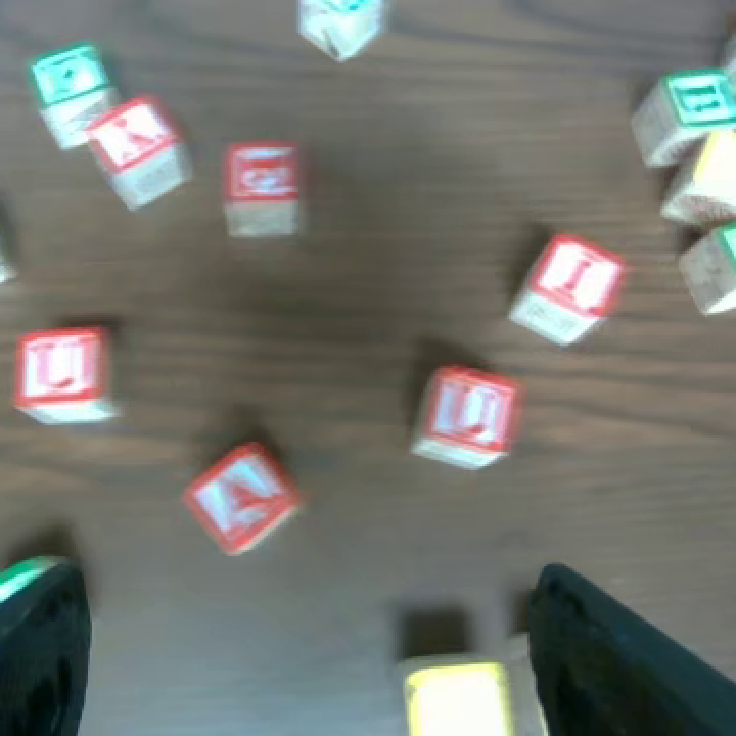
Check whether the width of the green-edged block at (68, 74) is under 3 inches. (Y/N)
Y
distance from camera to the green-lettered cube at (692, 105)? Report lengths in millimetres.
296 millimetres
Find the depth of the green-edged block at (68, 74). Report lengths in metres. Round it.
0.30 metres
